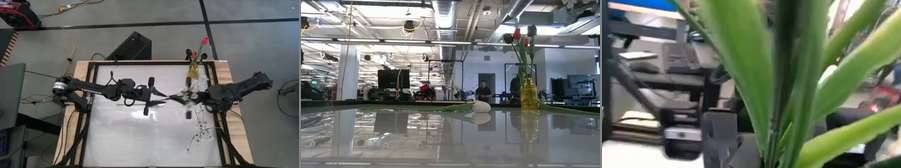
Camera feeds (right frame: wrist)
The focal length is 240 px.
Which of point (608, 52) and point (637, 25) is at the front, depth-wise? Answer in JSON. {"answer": "point (608, 52)"}
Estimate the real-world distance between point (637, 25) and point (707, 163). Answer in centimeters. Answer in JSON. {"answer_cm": 234.3}
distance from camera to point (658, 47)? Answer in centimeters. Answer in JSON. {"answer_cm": 132.6}
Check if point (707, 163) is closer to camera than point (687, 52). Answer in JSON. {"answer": true}
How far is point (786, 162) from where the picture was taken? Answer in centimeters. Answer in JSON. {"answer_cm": 7.3}
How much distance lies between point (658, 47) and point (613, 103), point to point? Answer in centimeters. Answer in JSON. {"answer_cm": 75.6}
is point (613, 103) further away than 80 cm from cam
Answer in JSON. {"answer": false}
